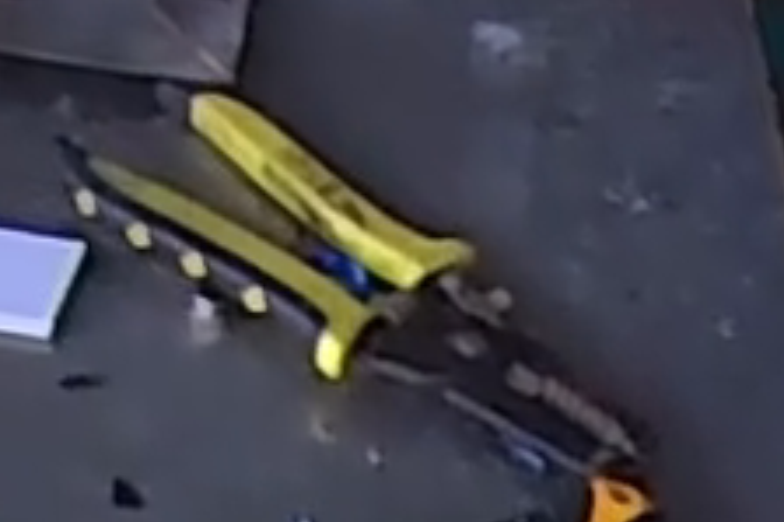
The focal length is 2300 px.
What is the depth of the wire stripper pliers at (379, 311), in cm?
59.0
